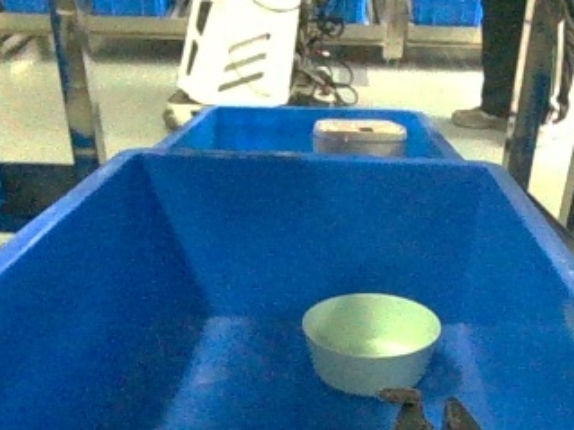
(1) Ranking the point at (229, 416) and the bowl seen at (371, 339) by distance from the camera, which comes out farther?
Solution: bowl seen at (371, 339)
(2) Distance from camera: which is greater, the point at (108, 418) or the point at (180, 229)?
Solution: point at (180, 229)
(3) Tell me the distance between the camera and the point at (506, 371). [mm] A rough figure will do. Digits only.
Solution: 540
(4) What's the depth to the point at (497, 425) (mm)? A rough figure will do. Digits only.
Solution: 547
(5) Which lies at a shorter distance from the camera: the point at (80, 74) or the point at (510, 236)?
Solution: point at (510, 236)
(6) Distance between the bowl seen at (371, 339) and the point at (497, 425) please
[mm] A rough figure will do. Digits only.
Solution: 149
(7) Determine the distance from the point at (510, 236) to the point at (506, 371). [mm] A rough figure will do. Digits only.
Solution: 106
